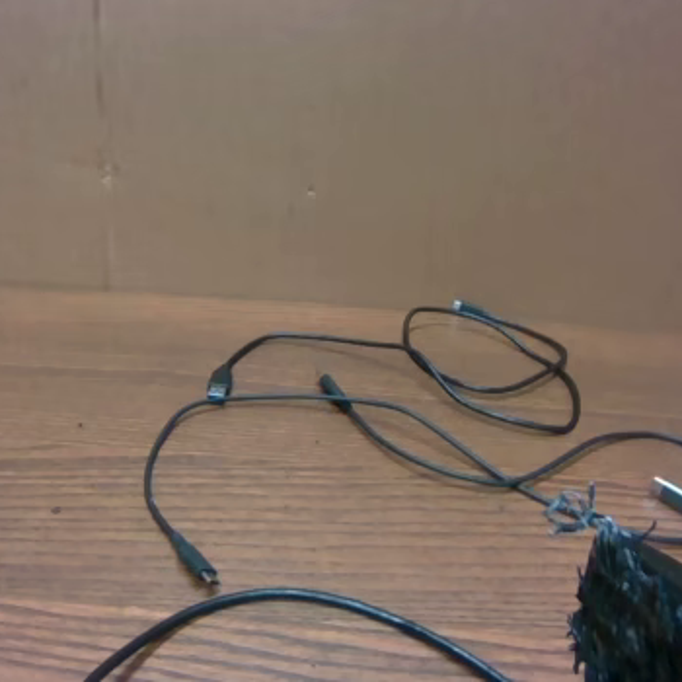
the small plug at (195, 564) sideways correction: 1.7 inches left
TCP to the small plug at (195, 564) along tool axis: 6.5 inches
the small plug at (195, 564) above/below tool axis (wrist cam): 6.6 inches down
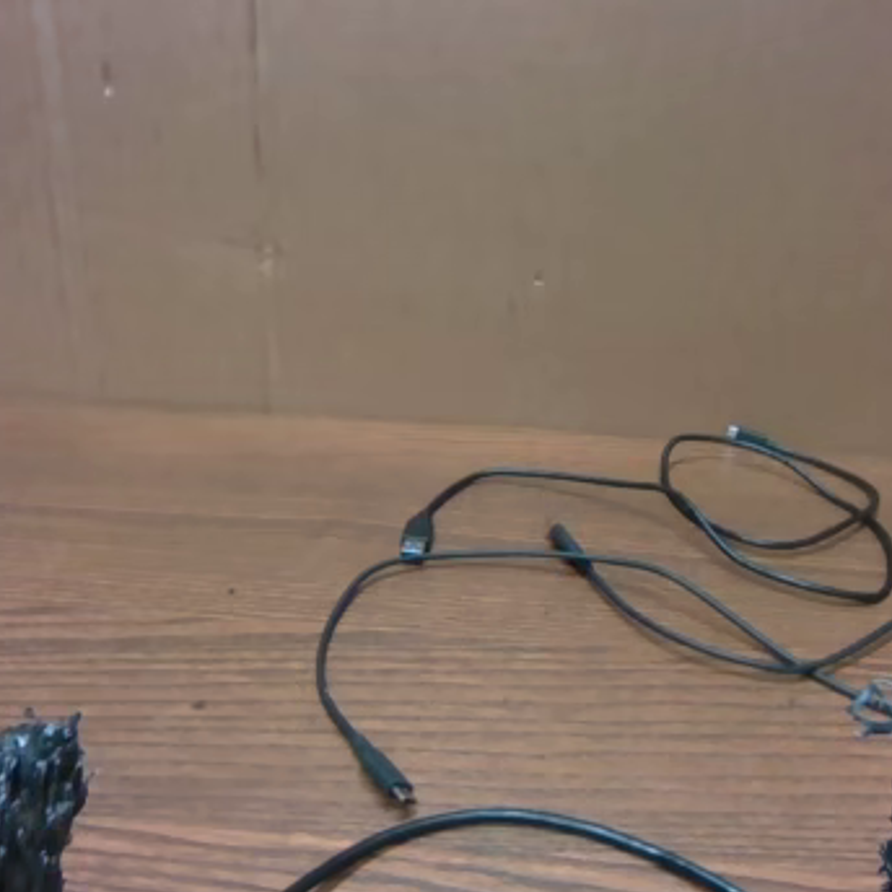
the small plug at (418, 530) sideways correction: 1.8 inches left
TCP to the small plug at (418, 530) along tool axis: 13.7 inches
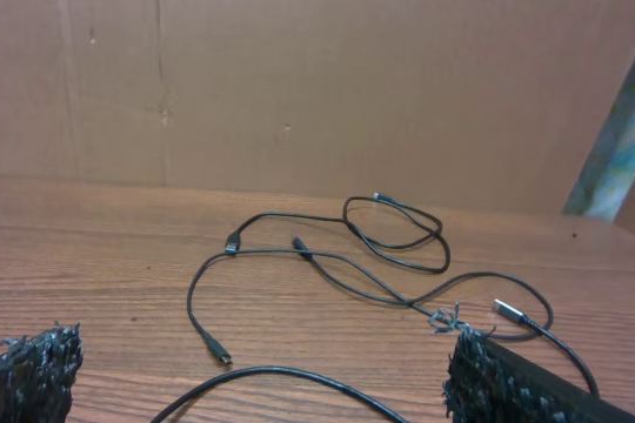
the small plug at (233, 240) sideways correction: 1.8 inches left
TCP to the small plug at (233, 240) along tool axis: 13.7 inches
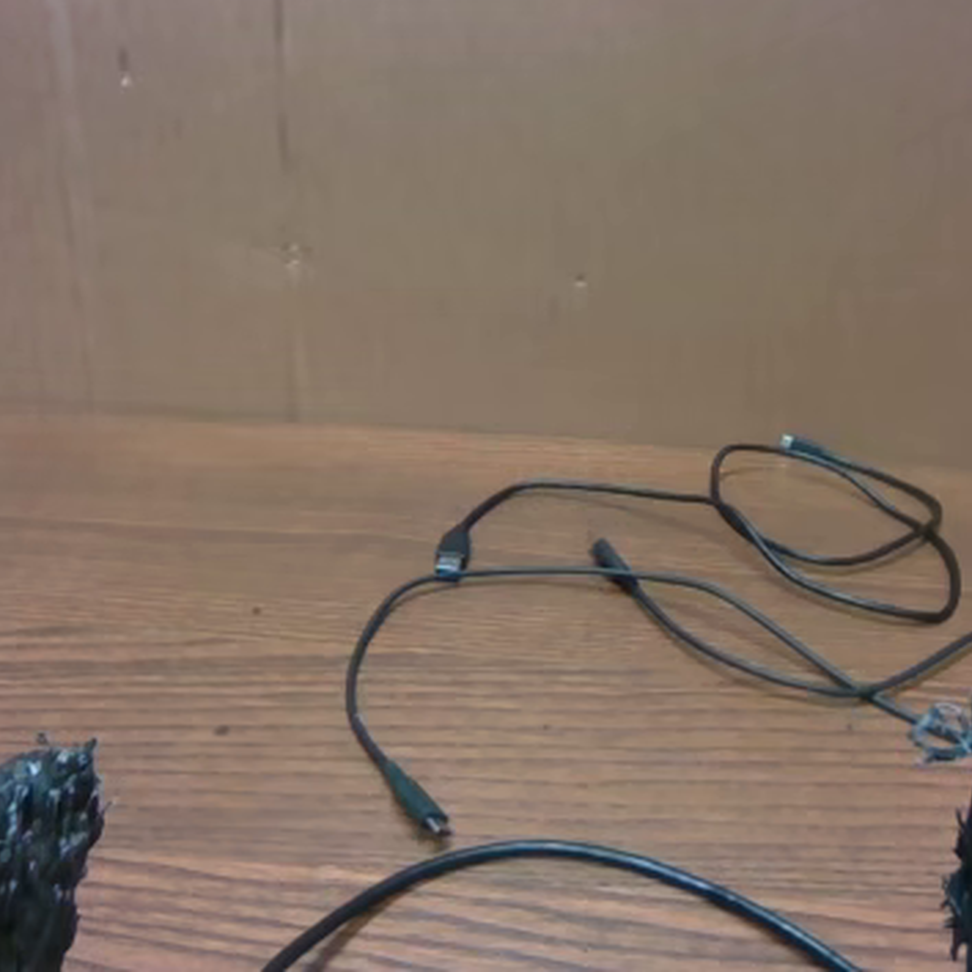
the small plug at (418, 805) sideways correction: 1.7 inches left
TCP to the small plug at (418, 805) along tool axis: 6.6 inches
